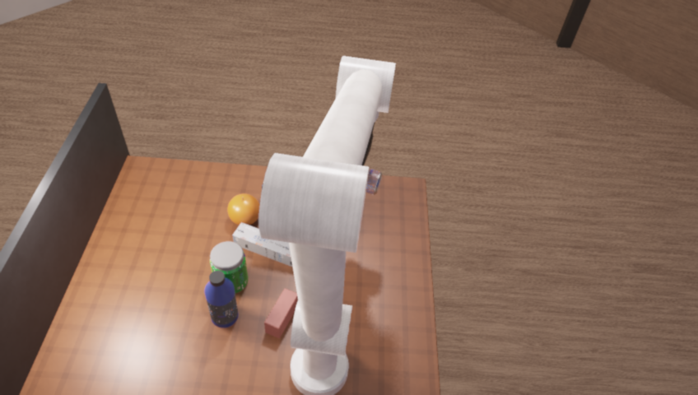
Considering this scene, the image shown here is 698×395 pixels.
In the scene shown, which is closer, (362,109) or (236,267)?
(362,109)

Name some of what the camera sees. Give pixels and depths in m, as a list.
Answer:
- bottle [221,300]: 1.100 m
- box [262,246]: 1.284 m
- jar [230,263]: 1.163 m
- block [281,313]: 1.160 m

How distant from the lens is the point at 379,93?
0.921m

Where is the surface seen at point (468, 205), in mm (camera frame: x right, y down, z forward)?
(565, 37, 2568)

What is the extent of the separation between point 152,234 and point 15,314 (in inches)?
14.38

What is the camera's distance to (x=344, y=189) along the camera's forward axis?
0.520 metres

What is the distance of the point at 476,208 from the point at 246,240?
152.1 cm

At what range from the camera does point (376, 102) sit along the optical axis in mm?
864

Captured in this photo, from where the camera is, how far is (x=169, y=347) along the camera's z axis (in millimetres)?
1142

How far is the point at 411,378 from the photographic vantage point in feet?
3.712

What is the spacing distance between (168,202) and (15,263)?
437 mm

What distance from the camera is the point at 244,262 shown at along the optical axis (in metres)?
1.189

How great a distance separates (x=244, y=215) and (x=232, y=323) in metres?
0.269

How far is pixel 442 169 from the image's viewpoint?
2718mm

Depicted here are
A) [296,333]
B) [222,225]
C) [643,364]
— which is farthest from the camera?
[643,364]

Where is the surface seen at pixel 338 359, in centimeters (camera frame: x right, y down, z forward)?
(-2.1, 33.0, 111.3)

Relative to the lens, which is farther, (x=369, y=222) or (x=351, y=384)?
(x=369, y=222)

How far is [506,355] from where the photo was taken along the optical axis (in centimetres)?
206.8
